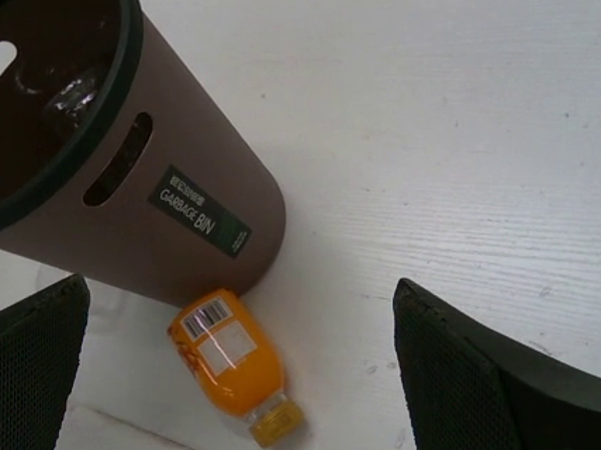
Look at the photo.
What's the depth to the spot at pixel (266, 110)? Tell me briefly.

Around 55.8 cm.

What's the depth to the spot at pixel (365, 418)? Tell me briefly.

Around 40.8 cm.

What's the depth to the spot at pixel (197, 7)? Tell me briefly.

Around 66.3 cm.

